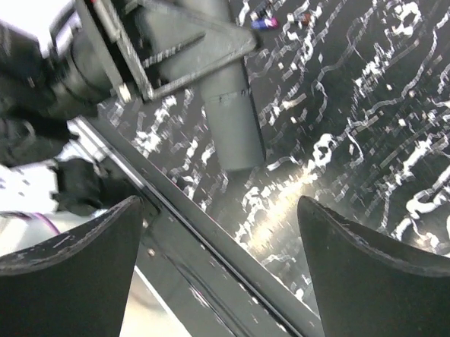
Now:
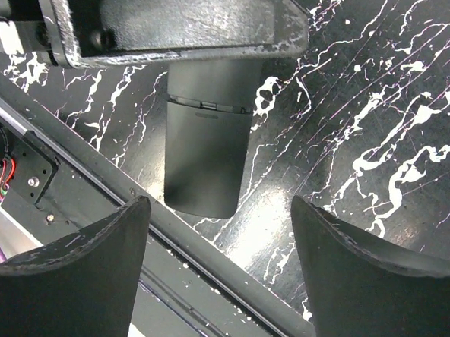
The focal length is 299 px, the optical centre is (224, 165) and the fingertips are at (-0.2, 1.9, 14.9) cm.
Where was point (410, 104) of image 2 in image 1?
out of view
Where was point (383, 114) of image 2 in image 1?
[432, 161]
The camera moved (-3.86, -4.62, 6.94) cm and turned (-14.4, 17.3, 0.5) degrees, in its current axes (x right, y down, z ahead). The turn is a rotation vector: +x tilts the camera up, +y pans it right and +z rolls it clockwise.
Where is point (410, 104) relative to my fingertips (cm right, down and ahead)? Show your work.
In image 1: out of view, so can't triangulate
Estimated depth ≈ 29.9 cm
Right of the camera ≈ 18.8 cm
Down from the camera ≈ -6.2 cm
From the fingertips = (right, down, depth) - fingertips = (18.8, -6.2, 29.9) - (-0.2, 1.9, 14.9) = (19.0, -8.1, 15.0) cm
If I closed now, would that point be between the fingertips? no
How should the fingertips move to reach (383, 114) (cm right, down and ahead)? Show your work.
In image 1: (432, 161)
Lens distortion: small
Corrected for the turn = (432, 161) rotated by (14.4, -17.3, -0.5) degrees = (322, 88)
Parallax in x = 322 - 383 = -61 px
Pixels from centre = 322 - 224 = 98 px
Depth = (focal length * move right - pixels from centre * move ahead) / parallax = (299 * (-3.86) - 98 * 6.94) / (-61) = (-1154.14 - 680.12) / (-61) = -1834.26 / (-61) = 30.1 cm
Right of the camera = (x - centre x) * depth / focal length = (383 - 224) * 30.1 / 299 = 16.0 cm
Down from the camera = (y - centre y) * depth / focal length = (114 - 165) * 30.1 / 299 = -5.1 cm
From the fingertips = (right, down, depth) - fingertips = (16.0, -5.1, 30.1) - (-0.2, 1.9, 14.9) = (16.2, -7.0, 15.2) cm
If I closed now, would that point be between the fingertips? no
